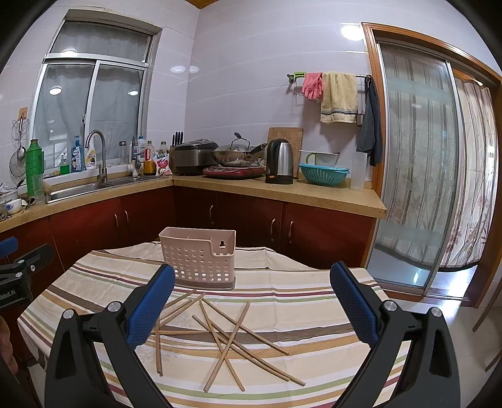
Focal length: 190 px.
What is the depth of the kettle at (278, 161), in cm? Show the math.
Actual span ≈ 13.6 cm
Edge pixels: (266, 161), (293, 161)
Apparent span = 293 - 266 = 27 px
Depth = focal length × actual span / apparent span = 190 × 13.6 / 27 = 95.7 cm
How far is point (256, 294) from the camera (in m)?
0.449
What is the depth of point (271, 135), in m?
1.279
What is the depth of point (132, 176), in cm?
126.6
